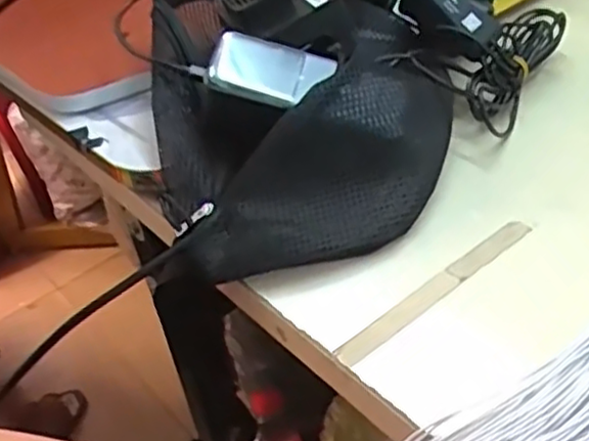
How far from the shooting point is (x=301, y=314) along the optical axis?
1.351 feet

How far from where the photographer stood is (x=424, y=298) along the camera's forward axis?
395 millimetres

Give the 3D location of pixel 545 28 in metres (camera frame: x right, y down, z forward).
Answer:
(0.188, -0.144, 0.540)

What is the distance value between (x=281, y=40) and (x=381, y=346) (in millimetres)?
206

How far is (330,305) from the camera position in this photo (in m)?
0.41

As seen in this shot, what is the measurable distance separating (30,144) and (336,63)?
104.2 cm

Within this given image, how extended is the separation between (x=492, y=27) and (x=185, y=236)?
0.27m

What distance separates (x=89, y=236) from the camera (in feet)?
5.07

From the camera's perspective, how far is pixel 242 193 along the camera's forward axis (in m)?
0.42

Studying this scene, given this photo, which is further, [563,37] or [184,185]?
[563,37]

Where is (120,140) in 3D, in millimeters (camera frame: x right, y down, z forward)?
(-119, -54, 496)

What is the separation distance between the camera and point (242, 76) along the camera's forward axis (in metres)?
0.43

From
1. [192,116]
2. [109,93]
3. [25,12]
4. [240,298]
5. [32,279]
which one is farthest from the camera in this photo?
[32,279]

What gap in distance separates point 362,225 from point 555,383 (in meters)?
0.14

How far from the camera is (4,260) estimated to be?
1.65 metres

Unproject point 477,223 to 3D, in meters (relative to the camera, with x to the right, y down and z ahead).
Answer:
(0.109, 0.002, 0.431)

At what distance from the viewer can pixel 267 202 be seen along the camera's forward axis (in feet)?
1.37

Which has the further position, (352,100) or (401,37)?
(401,37)

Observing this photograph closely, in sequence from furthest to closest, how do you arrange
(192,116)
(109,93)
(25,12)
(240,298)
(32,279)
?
(32,279), (25,12), (109,93), (192,116), (240,298)

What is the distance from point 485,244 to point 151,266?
19.3cm

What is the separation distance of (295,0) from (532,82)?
18.8 cm

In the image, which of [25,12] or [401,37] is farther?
[25,12]

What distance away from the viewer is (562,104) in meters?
0.53
